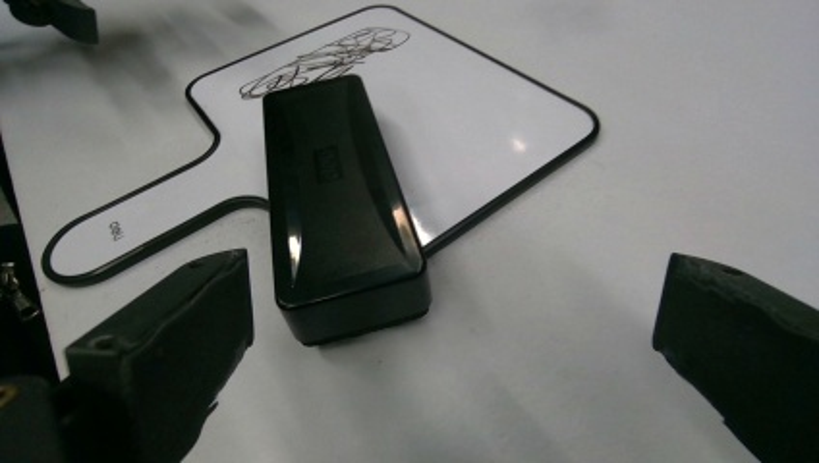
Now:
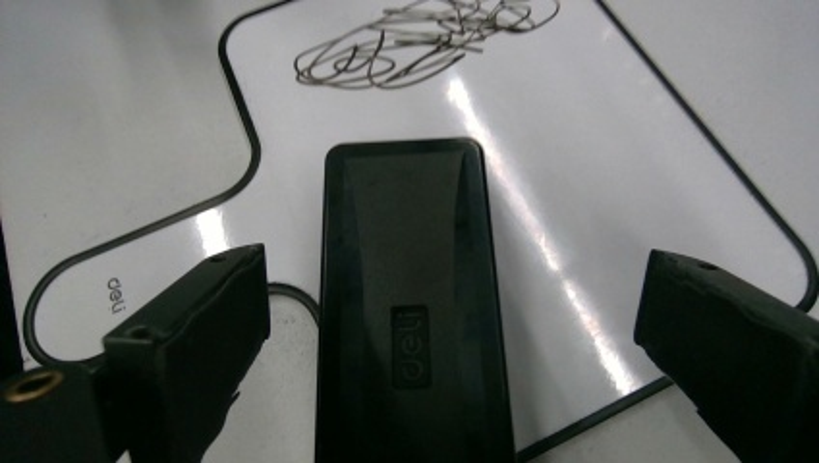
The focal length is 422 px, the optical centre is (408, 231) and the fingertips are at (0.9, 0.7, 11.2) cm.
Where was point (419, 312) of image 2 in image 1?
[332, 150]
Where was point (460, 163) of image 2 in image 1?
[347, 86]
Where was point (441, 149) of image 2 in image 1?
[333, 81]
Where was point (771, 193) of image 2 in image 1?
[562, 91]
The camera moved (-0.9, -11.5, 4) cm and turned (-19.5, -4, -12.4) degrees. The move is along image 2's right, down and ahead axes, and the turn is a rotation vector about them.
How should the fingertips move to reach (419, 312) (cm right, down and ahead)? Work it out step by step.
In image 1: (332, 150)
Lens distortion: small
Corrected for the turn = (332, 150) rotated by (19.5, 4, 12.4) degrees = (392, -28)
Parallax in y = -28 - 312 = -340 px
Pixels from centre = -28 - 231 = -259 px
Depth = (focal length * move down - pixels from centre * move ahead) / parallax = (422 * (-11.5) - (-259) * 4) / (-340) = (-4853 - (-1036)) / (-340) = -3817 / (-340) = 11.2 cm
Right of the camera = (x - centre x) * depth / focal length = (419 - 408) * 11.2 / 422 = 0.3 cm
Down from the camera = (y - centre y) * depth / focal length = (312 - 231) * 11.2 / 422 = 2.1 cm
From the fingertips = (right, down, depth) - fingertips = (0.3, 2.1, 11.2) - (0.9, 0.7, 11.2) = (-0.6, 1.4, 0.0) cm
Would closing now pinch that exact spot? maybe
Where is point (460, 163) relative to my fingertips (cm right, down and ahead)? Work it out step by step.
In image 1: (347, 86)
Lens distortion: small
Corrected for the turn = (347, 86) rotated by (19.5, 4, 12.4) degrees = (424, -111)
Parallax in y = -111 - 163 = -274 px
Pixels from centre = -111 - 231 = -342 px
Depth = (focal length * move down - pixels from centre * move ahead) / parallax = (422 * (-11.5) - (-342) * 4) / (-274) = (-4853 - (-1368)) / (-274) = -3485 / (-274) = 12.7 cm
Right of the camera = (x - centre x) * depth / focal length = (460 - 408) * 12.7 / 422 = 1.6 cm
Down from the camera = (y - centre y) * depth / focal length = (163 - 231) * 12.7 / 422 = -2.0 cm
From the fingertips = (right, down, depth) - fingertips = (1.6, -2.0, 12.7) - (0.9, 0.7, 11.2) = (0.7, -2.7, 1.5) cm
Would closing now pinch that exact spot? no
